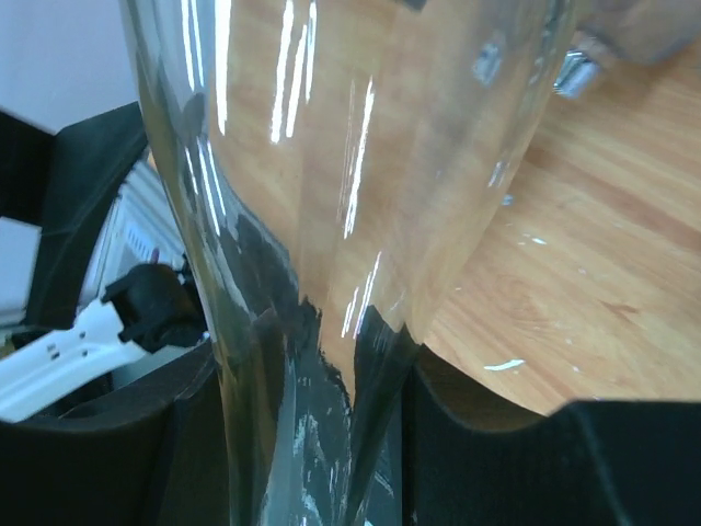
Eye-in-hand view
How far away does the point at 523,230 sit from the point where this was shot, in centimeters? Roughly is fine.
approx. 38 cm

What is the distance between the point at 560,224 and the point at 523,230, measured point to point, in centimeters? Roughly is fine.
approx. 3 cm

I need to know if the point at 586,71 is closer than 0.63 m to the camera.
yes

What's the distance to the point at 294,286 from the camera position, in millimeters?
approx. 84 mm

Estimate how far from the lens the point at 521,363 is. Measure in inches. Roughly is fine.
approx. 15 in

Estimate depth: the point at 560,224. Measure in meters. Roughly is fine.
approx. 0.36 m

